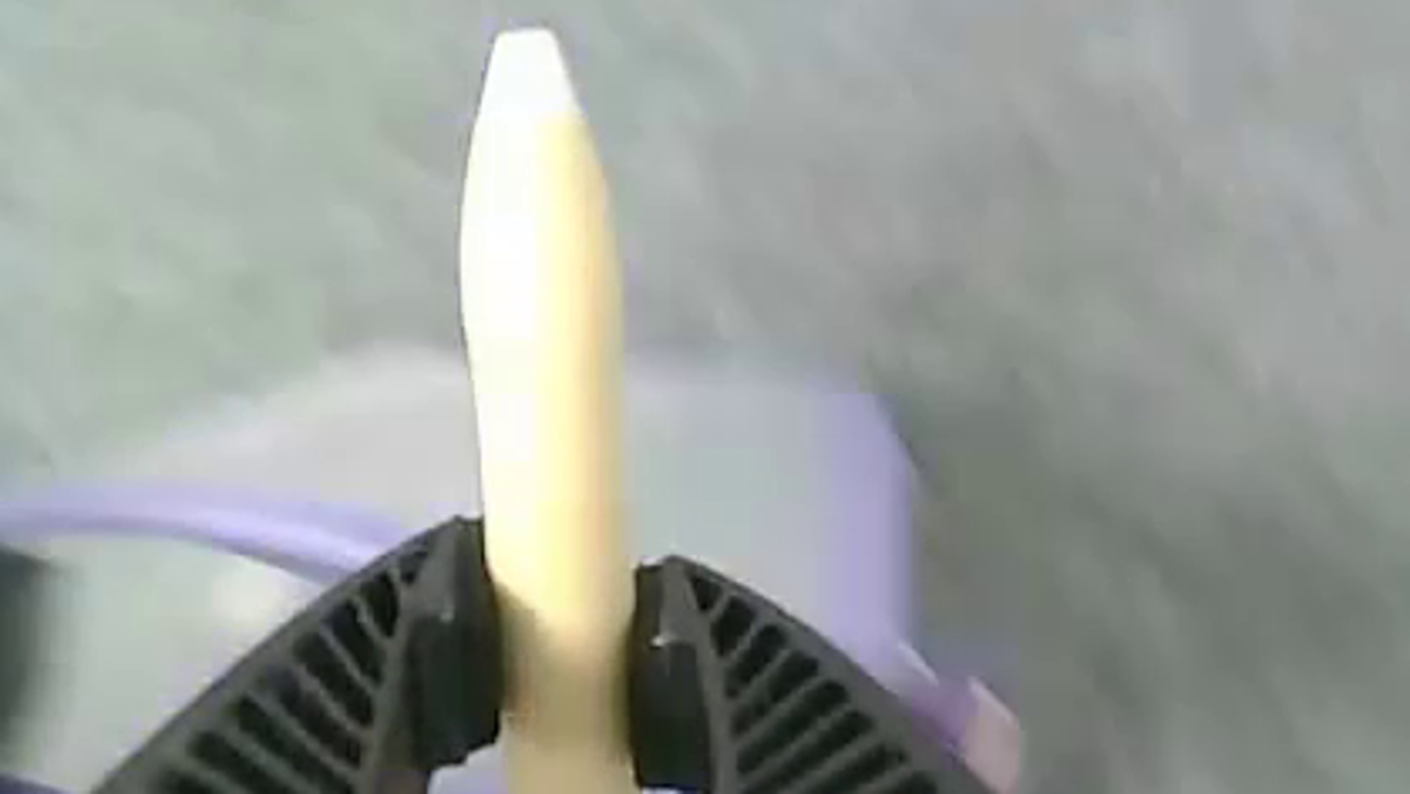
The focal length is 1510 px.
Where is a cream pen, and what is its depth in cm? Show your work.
Location: (546, 344)
Edges: (499, 591), (634, 585)
Size in pixels = sqrt((634 - 499)**2 + (591 - 585)**2) = 135 px
Physical size ~ 1.1 cm
Depth = focal length * physical size / size in pixels = 1510 * 1.1 / 135 = 12.3 cm
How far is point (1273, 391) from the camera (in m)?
0.35
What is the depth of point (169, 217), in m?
0.44
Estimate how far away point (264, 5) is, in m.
0.47
